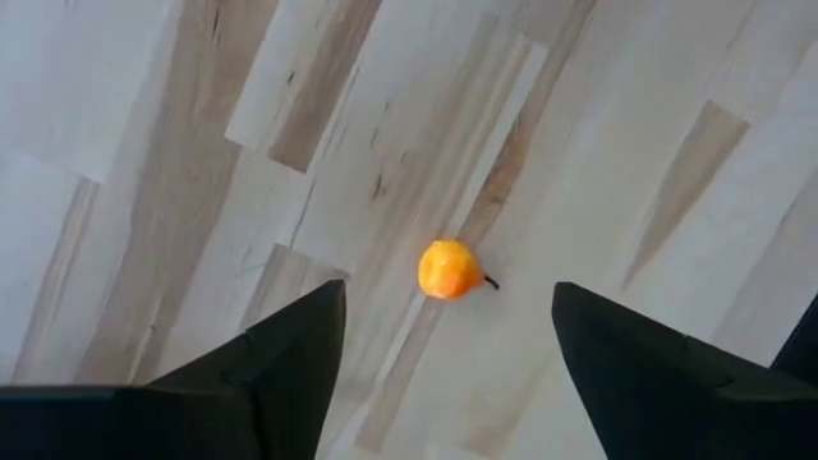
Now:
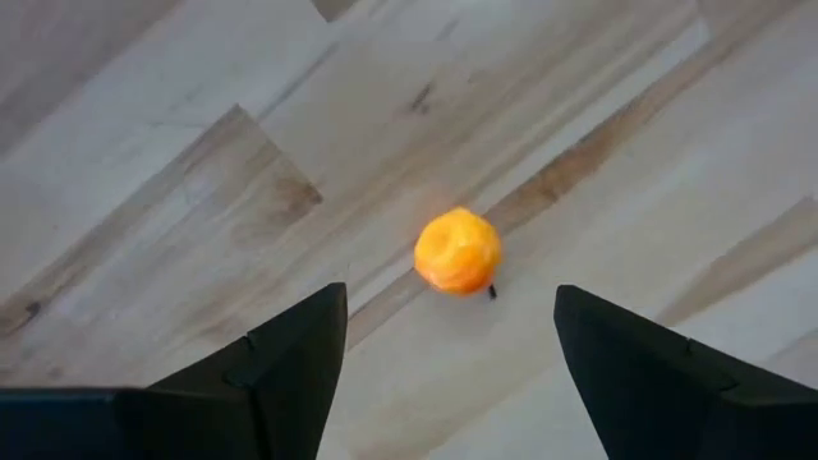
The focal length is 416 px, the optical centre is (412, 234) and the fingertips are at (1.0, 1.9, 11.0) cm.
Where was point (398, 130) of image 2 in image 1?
[373, 213]
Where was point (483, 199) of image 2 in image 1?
[453, 226]
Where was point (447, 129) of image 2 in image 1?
[404, 195]
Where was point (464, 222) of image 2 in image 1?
[440, 249]
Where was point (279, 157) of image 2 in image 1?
[312, 261]
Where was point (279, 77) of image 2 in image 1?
[291, 216]
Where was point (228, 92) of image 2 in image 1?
[268, 239]
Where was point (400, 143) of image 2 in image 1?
[379, 218]
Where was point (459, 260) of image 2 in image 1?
[444, 274]
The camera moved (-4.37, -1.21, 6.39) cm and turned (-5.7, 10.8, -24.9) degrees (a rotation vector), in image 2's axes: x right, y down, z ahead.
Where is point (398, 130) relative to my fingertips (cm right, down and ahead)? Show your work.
Match in image 1: (373, 213)
Lens distortion: small
Without the rotation = (373, 213) rotated by (5.7, -10.8, 24.9) degrees = (315, 138)
Shift in x = 315 - 398 = -83 px
Pixels from centre = 315 - 412 = -97 px
Depth = (focal length * move right - pixels from centre * move ahead) / shift = (416 * (-4.37) - (-97) * 6.39) / (-83) = (-1817.92 - (-619.83)) / (-83) = -1198.09 / (-83) = 14.4 cm
Right of the camera = (x - centre x) * depth / focal length = (398 - 412) * 14.4 / 416 = -0.5 cm
Down from the camera = (y - centre y) * depth / focal length = (130 - 234) * 14.4 / 416 = -3.6 cm
From the fingertips = (right, down, depth) - fingertips = (-0.5, -3.6, 14.4) - (1.0, 1.9, 11.0) = (-1.5, -5.5, 3.4) cm
Between the fingers? no
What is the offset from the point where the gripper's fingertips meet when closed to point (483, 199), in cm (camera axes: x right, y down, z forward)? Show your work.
Match in image 1: (453, 226)
Lens distortion: small
Without the rotation = (453, 226) rotated by (5.7, -10.8, 24.9) degrees = (385, 187)
Shift in x = 385 - 483 = -98 px
Pixels from centre = 385 - 412 = -27 px
Depth = (focal length * move right - pixels from centre * move ahead) / shift = (416 * (-4.37) - (-27) * 6.39) / (-98) = (-1817.92 - (-172.53)) / (-98) = -1645.39 / (-98) = 16.8 cm
Right of the camera = (x - centre x) * depth / focal length = (483 - 412) * 16.8 / 416 = 2.9 cm
Down from the camera = (y - centre y) * depth / focal length = (199 - 234) * 16.8 / 416 = -1.4 cm
From the fingertips = (right, down, depth) - fingertips = (2.9, -1.4, 16.8) - (1.0, 1.9, 11.0) = (1.9, -3.3, 5.8) cm
Between the fingers? no
